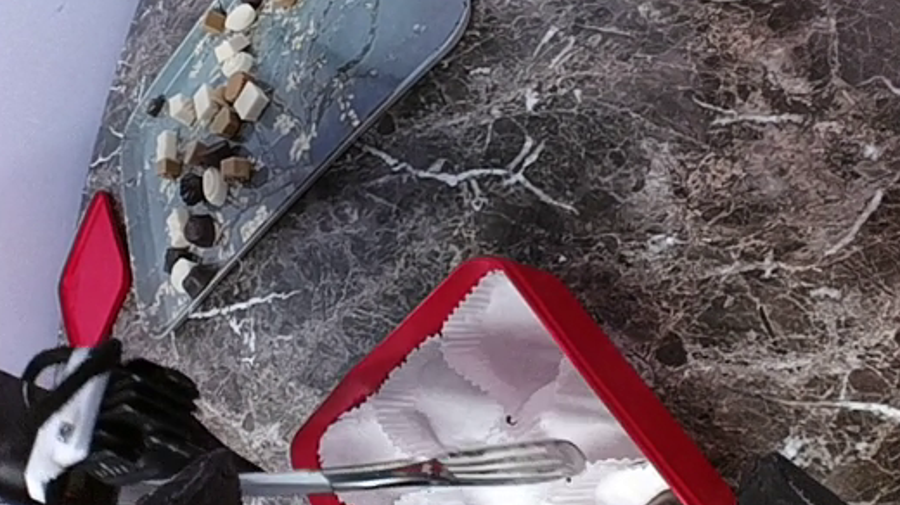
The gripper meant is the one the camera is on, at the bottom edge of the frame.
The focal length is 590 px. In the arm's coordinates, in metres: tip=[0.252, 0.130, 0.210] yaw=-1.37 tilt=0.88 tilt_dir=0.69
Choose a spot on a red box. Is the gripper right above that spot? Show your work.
Red box: pixel (629, 398)
Where the gripper would land: (701, 412)
Gap right in the image ~ -0.024 m
Gap up in the image ~ 0.010 m
Image right, in the arm's axes = (cos(yaw), sin(yaw)) = (cos(-1.37), sin(-1.37)) = (0.199, -0.980)
Image up, in the arm's axes = (-sin(yaw), cos(yaw)) = (0.980, 0.199)
Move = gap right * image right + gap up * image up = -0.024 * (0.199, -0.980) + 0.010 * (0.980, 0.199) = (0.005, 0.026) m
Target = tip + move = (0.252, 0.130) + (0.005, 0.026) = (0.257, 0.156) m
Distance to move = sqrt(0.005**2 + 0.026**2) = 0.026 m
Lined up (within 0.02 m)? 0.026 >= 0.02, so no
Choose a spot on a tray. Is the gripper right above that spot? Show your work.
Tray: pixel (340, 56)
Where the gripper would land: (701, 412)
Gap right in the image ~ -0.248 m
Gap up in the image ~ 0.264 m
Image right, in the arm's axes = (cos(yaw), sin(yaw)) = (cos(-1.37), sin(-1.37)) = (0.199, -0.980)
Image up, in the arm's axes = (-sin(yaw), cos(yaw)) = (0.980, 0.199)
Move = gap right * image right + gap up * image up = -0.248 * (0.199, -0.980) + 0.264 * (0.980, 0.199) = (0.209, 0.296) m
Target = tip + move = (0.252, 0.130) + (0.209, 0.296) = (0.461, 0.426) m
Distance to move = sqrt(0.209**2 + 0.296**2) = 0.362 m
Lined up (within 0.02 m)? 0.362 >= 0.02, so no
